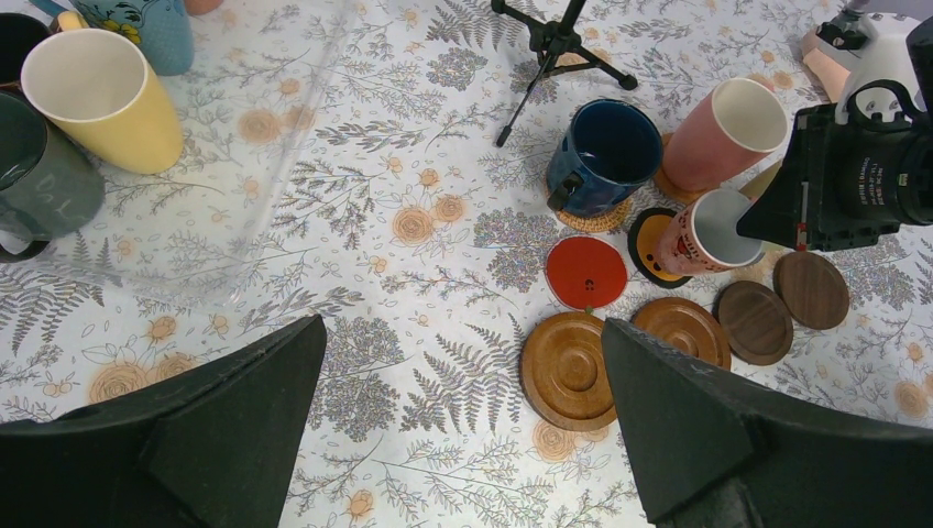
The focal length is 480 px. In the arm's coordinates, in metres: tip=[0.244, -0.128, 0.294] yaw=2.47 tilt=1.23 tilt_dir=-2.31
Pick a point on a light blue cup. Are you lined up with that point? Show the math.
Light blue cup: pixel (150, 21)
Where the gripper would land, going straight down: (405, 399)
Gap right in the picture ≈ -0.235 m
Gap up in the picture ≈ 0.295 m
Picture right, in the arm's axes = (cos(yaw), sin(yaw)) = (cos(2.47), sin(2.47)) = (-0.783, 0.622)
Picture up, in the arm's axes = (-sin(yaw), cos(yaw)) = (-0.622, -0.783)
Move = gap right × picture right + gap up × picture up = -0.235 × (-0.783, 0.622) + 0.295 × (-0.622, -0.783) = (0.001, -0.377) m
Goal = tip + move = (0.244, -0.128) + (0.001, -0.377) = (0.245, -0.505) m
Length of the move = √(0.001² + (-0.377)²) = 0.377 m
Lined up (within 0.02 m)? 0.377 ≥ 0.02, so no
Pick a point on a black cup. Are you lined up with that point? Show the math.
Black cup: pixel (50, 178)
Where the gripper would land, going straight down: (405, 399)
Gap right in the picture ≈ -0.272 m
Gap up in the picture ≈ 0.145 m
Picture right, in the arm's axes = (cos(yaw), sin(yaw)) = (cos(2.47), sin(2.47)) = (-0.783, 0.622)
Picture up, in the arm's axes = (-sin(yaw), cos(yaw)) = (-0.622, -0.783)
Move = gap right × picture right + gap up × picture up = -0.272 × (-0.783, 0.622) + 0.145 × (-0.622, -0.783) = (0.123, -0.283) m
Goal = tip + move = (0.244, -0.128) + (0.123, -0.283) = (0.367, -0.411) m
Length of the move = √(0.123² + (-0.283)²) = 0.309 m
Lined up (within 0.02 m)? 0.309 ≥ 0.02, so no
